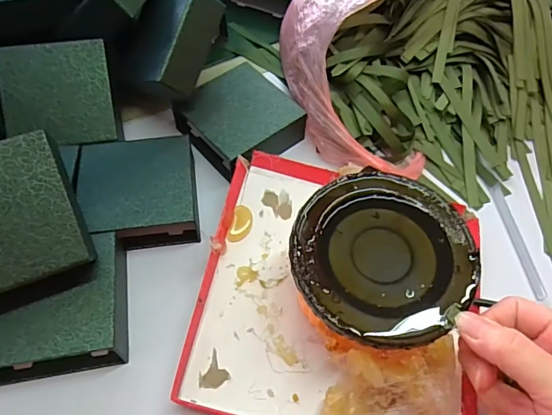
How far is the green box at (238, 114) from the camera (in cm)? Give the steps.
Edge pixels: (195, 148), (282, 92)
True span ≈ 9.8 cm
Span in pixels = √((282 − 195)² + (148 − 92)²) = 103 px
Focal length ≈ 450 px
Distance = focal length × true span / span in pixels = 450 × 9.8 / 103 = 42.8 cm
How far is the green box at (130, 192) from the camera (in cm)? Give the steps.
Edge pixels: (76, 192), (196, 192)
True span ≈ 10.1 cm
Span in pixels = 196 − 76 = 120 px
Distance = focal length × true span / span in pixels = 450 × 10.1 / 120 = 37.9 cm
